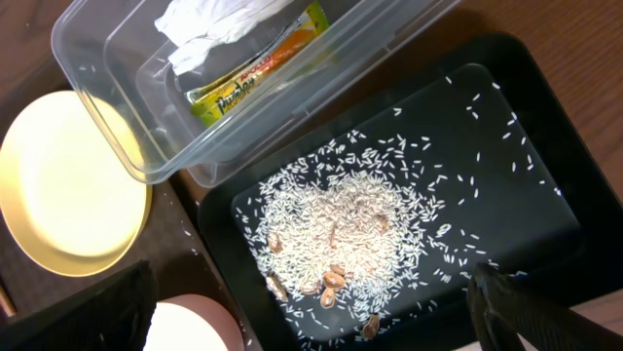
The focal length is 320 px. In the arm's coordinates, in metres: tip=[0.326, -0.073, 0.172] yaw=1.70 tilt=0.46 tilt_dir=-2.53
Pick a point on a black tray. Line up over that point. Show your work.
Black tray: at (555, 242)
Where the gripper would land: (356, 211)
Error right in the picture ≈ 0.148 m
Error up in the picture ≈ -0.018 m
Picture right, in the arm's axes = (cos(yaw), sin(yaw)) = (cos(1.70), sin(1.70)) = (-0.129, 0.992)
Picture up, in the arm's axes = (-sin(yaw), cos(yaw)) = (-0.992, -0.129)
Move = error right × picture right + error up × picture up = 0.148 × (-0.129, 0.992) + (-0.018) × (-0.992, -0.129) = (-0.001, 0.149) m
Target = tip + move = (0.326, -0.073) + (-0.001, 0.149) = (0.325, 0.076) m
Length of the move = √((-0.001)² + 0.149²) = 0.149 m
Lined up before moving (within 0.02 m)? 0.149 ≥ 0.02, so no
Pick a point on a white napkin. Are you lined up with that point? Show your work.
White napkin: at (201, 23)
Where the gripper would land: (356, 211)
Error right in the picture ≈ -0.126 m
Error up in the picture ≈ 0.156 m
Picture right, in the arm's axes = (cos(yaw), sin(yaw)) = (cos(1.70), sin(1.70)) = (-0.129, 0.992)
Picture up, in the arm's axes = (-sin(yaw), cos(yaw)) = (-0.992, -0.129)
Move = error right × picture right + error up × picture up = -0.126 × (-0.129, 0.992) + 0.156 × (-0.992, -0.129) = (-0.138, -0.145) m
Target = tip + move = (0.326, -0.073) + (-0.138, -0.145) = (0.188, -0.218) m
Length of the move = √((-0.138)² + (-0.145)²) = 0.200 m
Lined up (within 0.02 m)? 0.200 ≥ 0.02, so no
